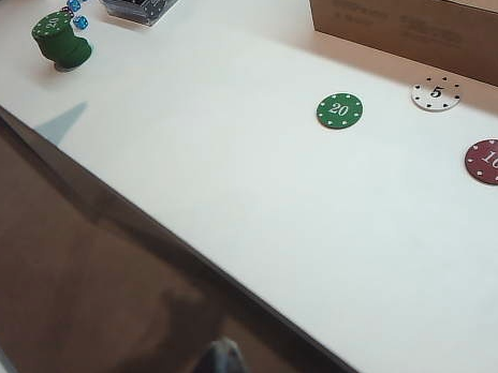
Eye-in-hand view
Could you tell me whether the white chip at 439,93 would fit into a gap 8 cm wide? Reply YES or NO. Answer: YES.
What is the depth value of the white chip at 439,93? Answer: 0.397 m.
